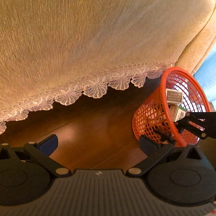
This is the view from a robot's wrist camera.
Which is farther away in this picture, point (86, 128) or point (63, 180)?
Point (86, 128)

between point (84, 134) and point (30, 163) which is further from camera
Point (84, 134)

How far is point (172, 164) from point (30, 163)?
Around 8.7 centimetres

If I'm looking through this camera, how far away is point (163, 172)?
Around 5.9 centimetres

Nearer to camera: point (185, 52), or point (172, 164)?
Point (172, 164)

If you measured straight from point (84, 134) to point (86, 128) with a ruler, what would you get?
Around 1.8 centimetres

